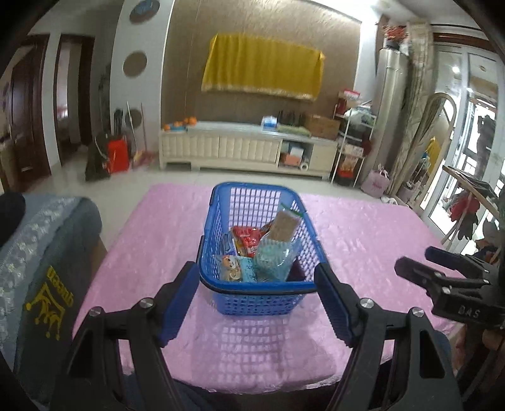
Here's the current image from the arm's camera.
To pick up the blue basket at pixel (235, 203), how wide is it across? 0.177 metres.
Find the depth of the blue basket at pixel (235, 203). 0.422 metres.
